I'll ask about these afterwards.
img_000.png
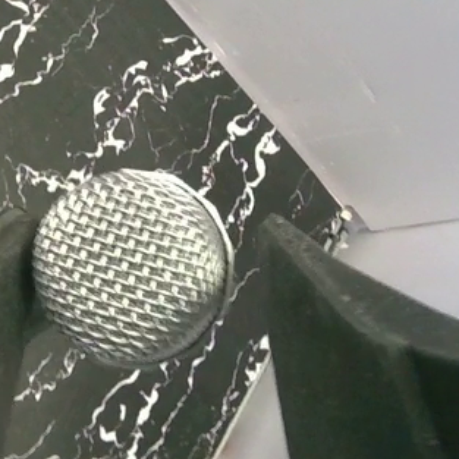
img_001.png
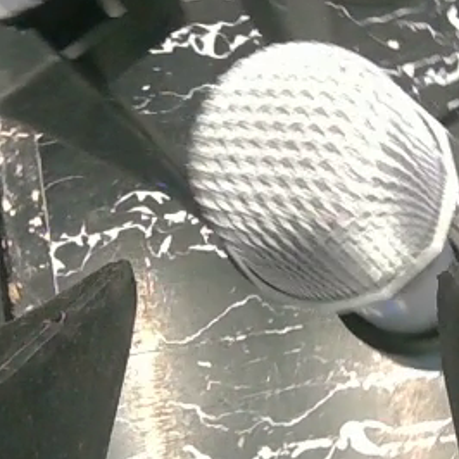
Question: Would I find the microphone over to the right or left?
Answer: Right.

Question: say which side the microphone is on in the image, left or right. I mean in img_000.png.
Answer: Left.

